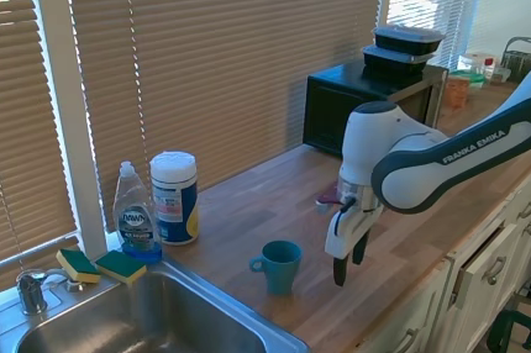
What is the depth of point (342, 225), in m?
0.85
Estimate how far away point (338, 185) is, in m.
0.89
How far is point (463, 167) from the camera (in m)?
0.69
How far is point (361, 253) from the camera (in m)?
1.01
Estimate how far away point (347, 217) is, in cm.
85.5
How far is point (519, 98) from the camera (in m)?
0.65
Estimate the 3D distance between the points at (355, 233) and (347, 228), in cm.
5.0
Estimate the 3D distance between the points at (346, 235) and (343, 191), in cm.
8.0
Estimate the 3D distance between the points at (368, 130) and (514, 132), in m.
0.21
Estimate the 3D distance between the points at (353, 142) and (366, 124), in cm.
3.8
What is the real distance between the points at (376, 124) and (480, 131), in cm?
16.9
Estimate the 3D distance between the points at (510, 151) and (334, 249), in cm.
31.9
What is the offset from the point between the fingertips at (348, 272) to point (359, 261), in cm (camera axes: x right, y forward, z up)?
2.8, 2.0, 2.0
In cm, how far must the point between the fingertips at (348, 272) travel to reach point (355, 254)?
4.3
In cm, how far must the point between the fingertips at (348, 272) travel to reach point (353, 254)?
4.3
